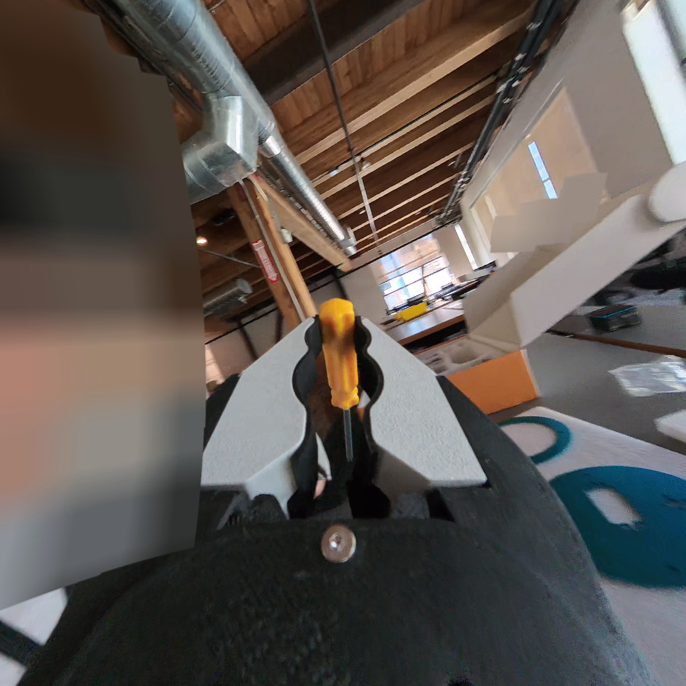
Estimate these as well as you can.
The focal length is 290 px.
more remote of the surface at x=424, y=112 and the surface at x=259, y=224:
The surface at x=424, y=112
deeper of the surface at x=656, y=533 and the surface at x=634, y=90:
The surface at x=634, y=90
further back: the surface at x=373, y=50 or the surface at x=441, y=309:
The surface at x=373, y=50
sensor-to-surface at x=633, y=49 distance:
2.9 m
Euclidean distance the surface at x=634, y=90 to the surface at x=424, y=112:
2.2 m
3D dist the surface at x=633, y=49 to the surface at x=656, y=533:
4.9 m
